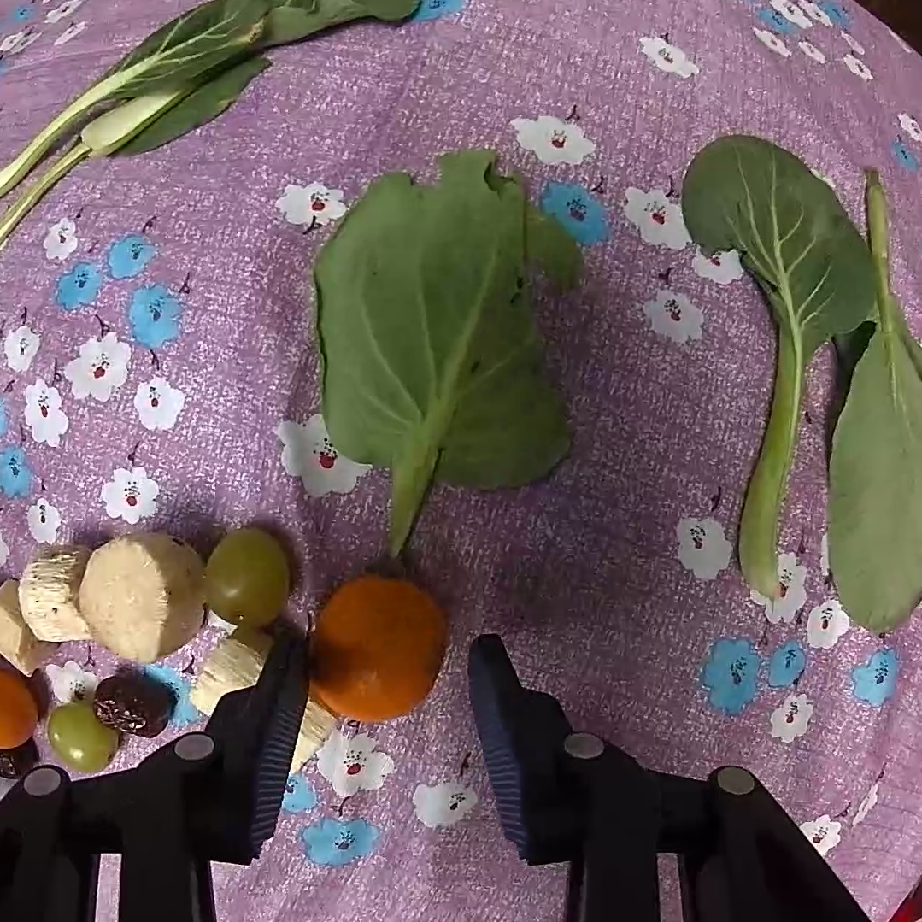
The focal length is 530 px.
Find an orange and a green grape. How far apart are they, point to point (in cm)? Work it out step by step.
Orange: pixel (380, 632), depth ≈ 11.5 cm
Green grape: pixel (247, 566), depth ≈ 12.9 cm
Offset in the image plane ≈ 3.6 cm
Depth offset = 12.9 − 11.5 = 1.4 cm
Straight-line distance = √(offset in the image plane² + depth offset²) = √(3.6² + 1.4²) = 3.9 cm
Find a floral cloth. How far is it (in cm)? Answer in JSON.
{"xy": [124, 373], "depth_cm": 15.1}
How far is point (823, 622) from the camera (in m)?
0.133
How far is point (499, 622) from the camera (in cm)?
14.3
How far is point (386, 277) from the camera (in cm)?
13.2
